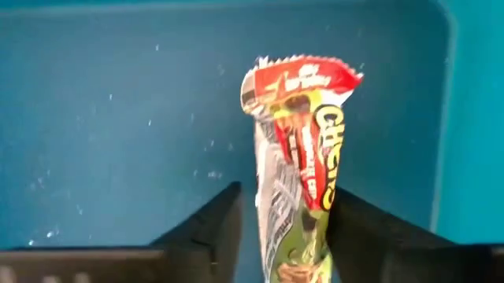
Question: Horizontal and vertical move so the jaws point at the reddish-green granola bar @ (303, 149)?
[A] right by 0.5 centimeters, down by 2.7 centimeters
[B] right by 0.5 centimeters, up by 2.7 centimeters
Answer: [B] right by 0.5 centimeters, up by 2.7 centimeters

